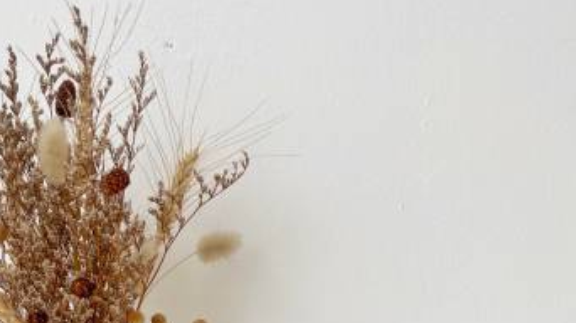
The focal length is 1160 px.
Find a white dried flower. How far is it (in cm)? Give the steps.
Position in the image: (53, 152)
Edge pixels: (51, 118), (54, 184)
Apparent size = sqrt((54 - 51)**2 + (184 - 118)**2) = 66 px
Physical size ~ 4.1 cm
Depth = focal length * physical size / apparent size = 1160 * 4.1 / 66 = 72.1 cm
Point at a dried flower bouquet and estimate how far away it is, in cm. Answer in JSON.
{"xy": [63, 229], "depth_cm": 73.9}
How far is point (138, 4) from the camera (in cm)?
84.4
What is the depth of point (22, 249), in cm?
73.1
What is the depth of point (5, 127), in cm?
72.3
